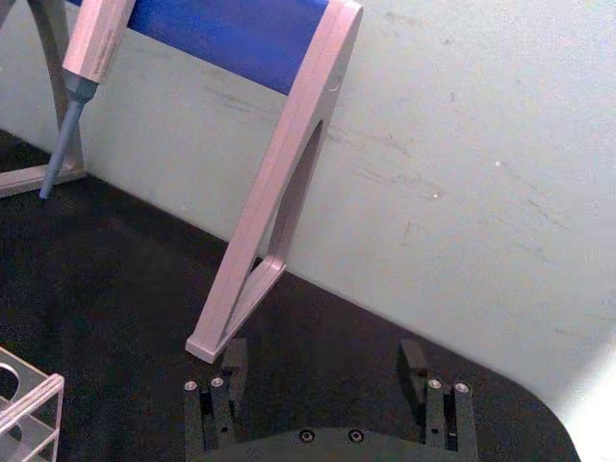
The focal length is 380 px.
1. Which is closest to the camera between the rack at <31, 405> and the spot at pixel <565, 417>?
The rack at <31, 405>.
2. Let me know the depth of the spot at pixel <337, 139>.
39.1 centimeters.
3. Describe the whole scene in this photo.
A pale pinkish stand with a blue panel stands on a black surface in front of a scuffed, light grey wall, and a tool that looks like a pipette hangs from it at the upper left. Part of a pale rack with round holes shows at the lower left. The dark fingers of a gripper are at the bottom edge.
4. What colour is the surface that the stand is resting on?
The surface is black.
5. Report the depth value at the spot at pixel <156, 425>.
24.7 centimeters.
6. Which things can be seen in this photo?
There is a stand, a hanging tool that looks like a pipette, part of a rack with round holes, a wall, a dark surface and the gripper's fingers.
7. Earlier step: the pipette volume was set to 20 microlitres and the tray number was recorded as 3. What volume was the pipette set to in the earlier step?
The pipette was set to 20 microlitres.
